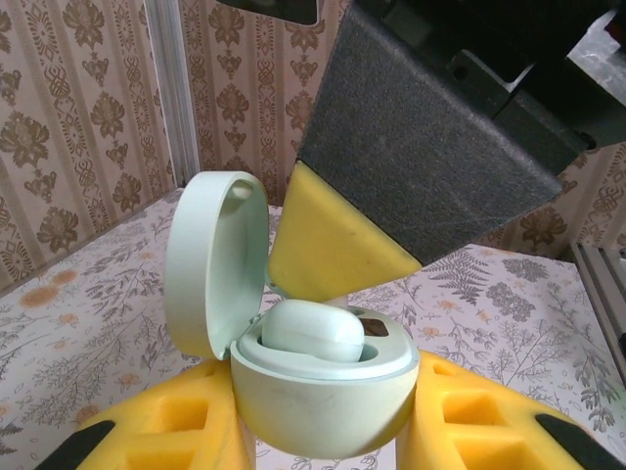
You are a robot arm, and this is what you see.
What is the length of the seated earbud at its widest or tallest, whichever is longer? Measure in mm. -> I make the seated earbud about 22 mm.
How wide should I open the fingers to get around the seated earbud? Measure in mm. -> Roughly 10 mm.
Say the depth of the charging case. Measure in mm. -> Roughly 67 mm.
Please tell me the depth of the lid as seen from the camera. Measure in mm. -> The depth is 63 mm.
